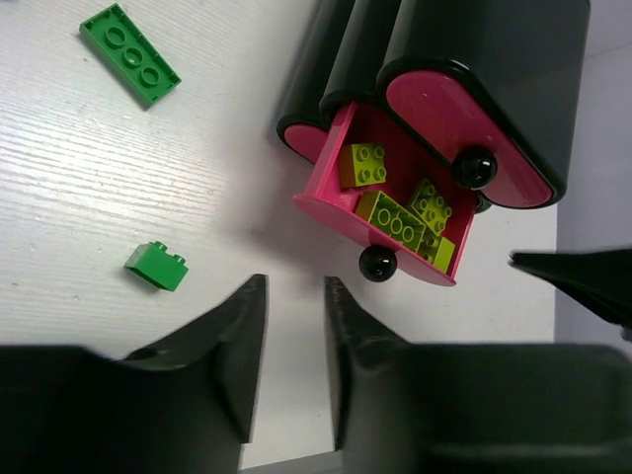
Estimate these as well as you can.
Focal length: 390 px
Comparing the spot at pixel <577, 37> with the spot at pixel <48, 135>, the object at greater depth is the spot at pixel <577, 37>.
The camera depth at the spot at pixel <585, 256> is 23 centimetres.
As for the spot at pixel <577, 161> and the spot at pixel <227, 58>, the farther away is the spot at pixel <577, 161>.
Judging by eye, the spot at pixel <346, 270> is 40 centimetres from the camera.
